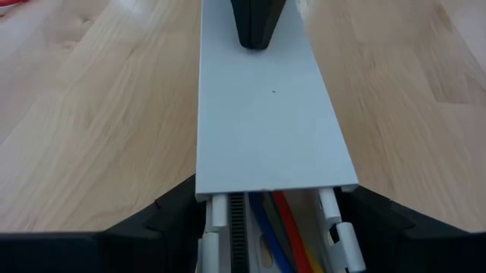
**For the white cover near 269,114, give the up-or-down offset from the gripper's boresight in the wrist image. Measure in millimetres.**
up: 33

**Depth of the white cover near 269,114 from the viewer? Measure in millimetres.**
91

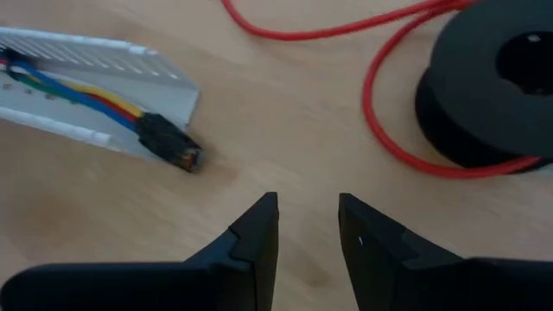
**For the black spool near 492,78, give the up-or-down offset from the gripper's boresight in the wrist image. Measure in millimetres.**
up: 47

**Depth of the black spool near 492,78 from the viewer? Measure in millimetres.**
96

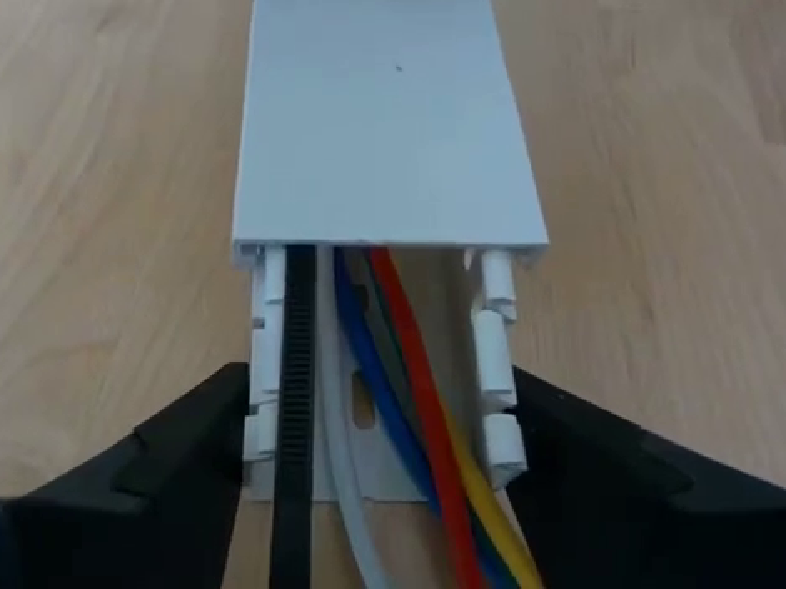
**For the white duct near 379,122, give the up-or-down offset from the gripper's boresight in the wrist image. Measure in millimetres.**
up: 51

**Depth of the white duct near 379,122 from the viewer? Measure in millimetres.**
97

